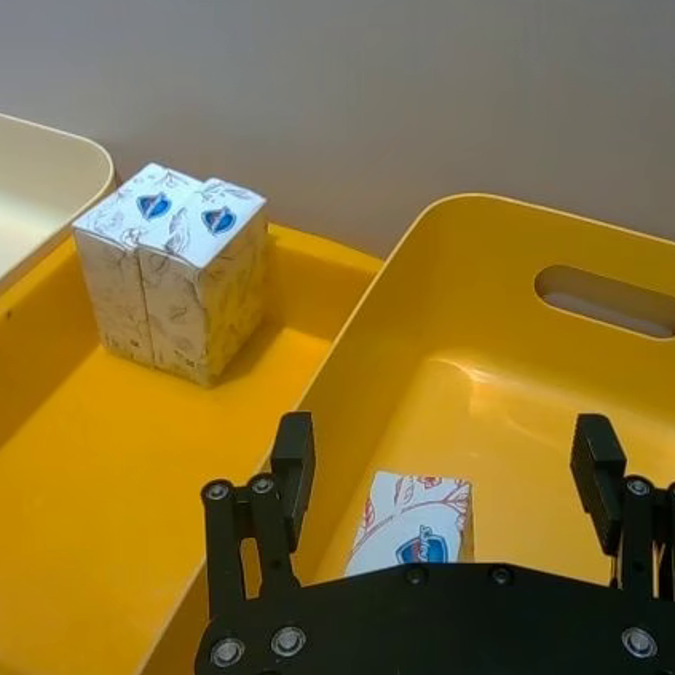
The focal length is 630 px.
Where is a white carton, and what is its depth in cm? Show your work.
Location: (420, 519)
Endpoints: (361, 523), (473, 523)
Size in pixels = 473 - 361 = 112 px
Actual size ≈ 3.8 cm
Distance from the camera = focal length · actual size / size in pixels = 630 · 3.8 / 112 = 21.4 cm
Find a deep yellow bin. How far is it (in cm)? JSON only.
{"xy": [455, 372], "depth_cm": 37.8}
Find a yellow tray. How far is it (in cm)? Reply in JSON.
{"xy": [55, 460], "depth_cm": 31.9}
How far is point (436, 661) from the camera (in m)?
0.106
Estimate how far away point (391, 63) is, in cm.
28.8
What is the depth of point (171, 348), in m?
0.340
